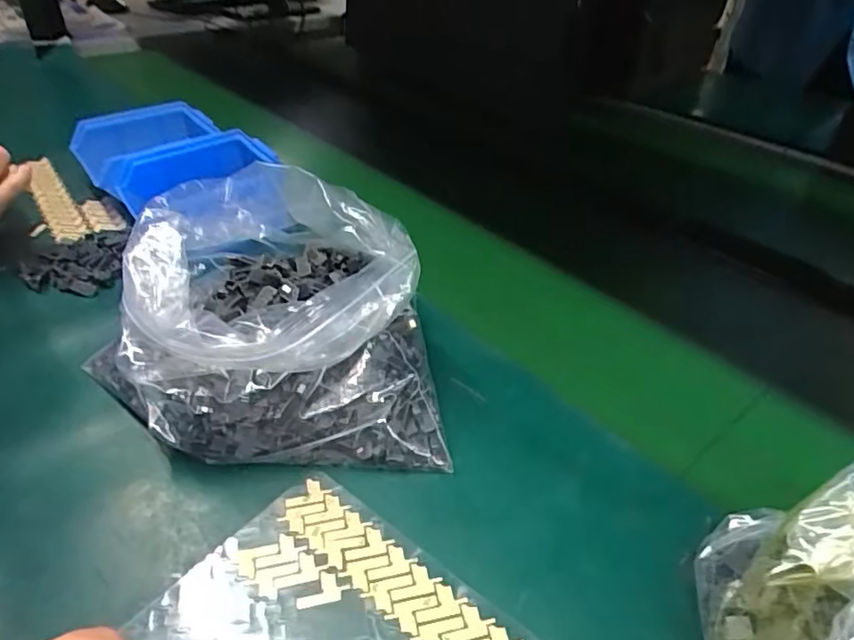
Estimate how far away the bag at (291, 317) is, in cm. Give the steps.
Endpoints: (84, 366), (429, 366)
Physical size ≈ 23.5 cm
Size in pixels = 429 - 84 = 345 px
Focal length ≈ 590 px
Distance = focal length × physical size / size in pixels = 590 × 23.5 / 345 = 40.2 cm
